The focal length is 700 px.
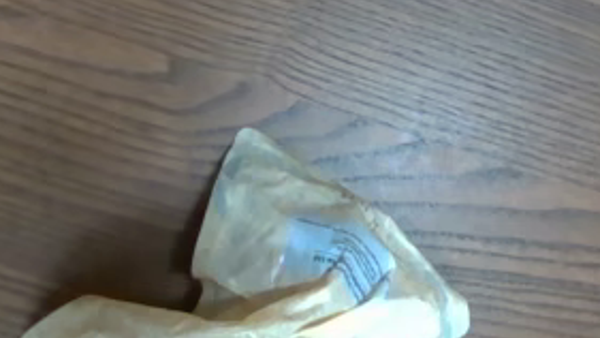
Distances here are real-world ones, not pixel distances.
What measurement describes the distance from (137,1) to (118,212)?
10.4cm

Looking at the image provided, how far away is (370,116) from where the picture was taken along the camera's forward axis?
1.167ft

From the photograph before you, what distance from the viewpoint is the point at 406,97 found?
0.358m

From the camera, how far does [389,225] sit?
34.5 centimetres

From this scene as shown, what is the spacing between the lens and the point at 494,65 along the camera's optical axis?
363 mm

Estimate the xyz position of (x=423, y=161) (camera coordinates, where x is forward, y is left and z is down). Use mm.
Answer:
(359, -62, -3)

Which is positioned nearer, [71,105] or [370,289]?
[370,289]

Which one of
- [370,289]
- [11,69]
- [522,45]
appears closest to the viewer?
[370,289]

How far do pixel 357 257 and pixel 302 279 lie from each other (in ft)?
0.090

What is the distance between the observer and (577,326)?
369mm

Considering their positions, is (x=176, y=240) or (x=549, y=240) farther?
(x=549, y=240)

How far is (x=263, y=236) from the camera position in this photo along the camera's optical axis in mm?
339

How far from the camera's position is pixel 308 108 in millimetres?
352

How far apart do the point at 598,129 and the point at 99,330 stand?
0.269 metres

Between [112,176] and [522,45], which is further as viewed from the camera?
[522,45]

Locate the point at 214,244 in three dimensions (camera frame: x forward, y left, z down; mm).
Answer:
(345, 43, 38)

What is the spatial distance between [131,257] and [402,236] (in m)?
0.135

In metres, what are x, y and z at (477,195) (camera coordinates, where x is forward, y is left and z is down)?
(0.362, -0.090, 0.014)

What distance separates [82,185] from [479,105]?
0.204 meters

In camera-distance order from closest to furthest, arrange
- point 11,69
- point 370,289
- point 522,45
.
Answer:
point 370,289 < point 11,69 < point 522,45

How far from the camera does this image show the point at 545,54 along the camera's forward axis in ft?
1.202

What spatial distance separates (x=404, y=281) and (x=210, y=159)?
4.40 inches

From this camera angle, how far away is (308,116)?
352 mm
